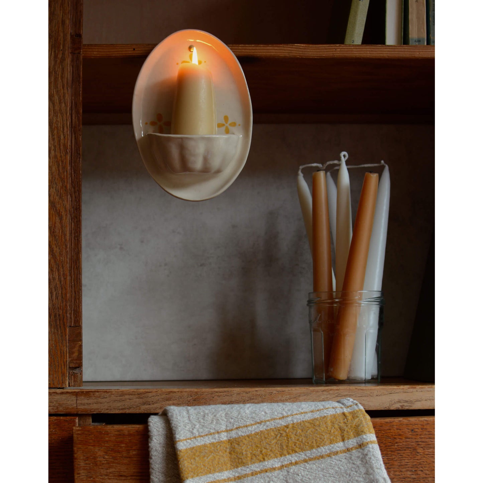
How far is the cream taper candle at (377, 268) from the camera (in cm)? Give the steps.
Edge pixels: (388, 166), (372, 376)
Actual size ≈ 24.0 cm
Apparent size = √((388 - 372)² + (376 - 166)²) = 211 px
Focal length ≈ 1120 px
Depth = focal length · actual size / apparent size = 1120 · 24.0 / 211 = 127.4 cm
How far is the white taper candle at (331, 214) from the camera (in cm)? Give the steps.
Edge pixels: (329, 172), (334, 248)
Actual size ≈ 9.0 cm
Apparent size = √((334 - 329)² + (248 - 172)²) = 76 px
Depth = focal length · actual size / apparent size = 1120 · 9.0 / 76 = 132.6 cm
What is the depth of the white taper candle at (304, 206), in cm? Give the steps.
Edge pixels: (297, 177), (312, 248)
Actual size ≈ 8.5 cm
Apparent size = √((312 - 297)² + (248 - 177)²) = 73 px
Depth = focal length · actual size / apparent size = 1120 · 8.5 / 73 = 130.4 cm
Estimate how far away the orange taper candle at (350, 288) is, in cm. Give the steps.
Edge pixels: (374, 173), (336, 380)
Actual size ≈ 23.3 cm
Apparent size = √((374 - 336)² + (380 - 173)²) = 210 px
Depth = focal length · actual size / apparent size = 1120 · 23.3 / 210 = 124.3 cm
